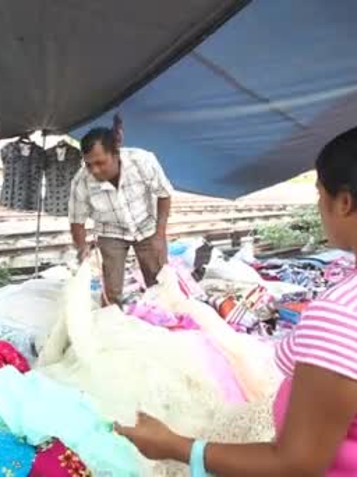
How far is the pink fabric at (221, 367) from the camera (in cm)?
214.6
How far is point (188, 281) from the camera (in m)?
3.123
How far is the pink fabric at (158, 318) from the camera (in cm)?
271.9
